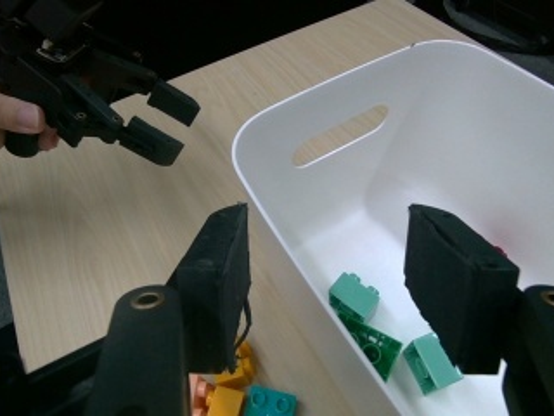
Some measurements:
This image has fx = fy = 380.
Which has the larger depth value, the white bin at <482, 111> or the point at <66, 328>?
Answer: I think the point at <66, 328>.
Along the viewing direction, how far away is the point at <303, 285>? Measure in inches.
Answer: That's 6.4in.
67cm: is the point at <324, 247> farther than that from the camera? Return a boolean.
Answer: False
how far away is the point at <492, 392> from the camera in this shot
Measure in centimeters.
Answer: It's 24.6cm away.
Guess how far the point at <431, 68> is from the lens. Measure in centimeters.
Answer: 25.4cm, roughly.
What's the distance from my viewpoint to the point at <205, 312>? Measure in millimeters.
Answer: Estimated at 72mm.
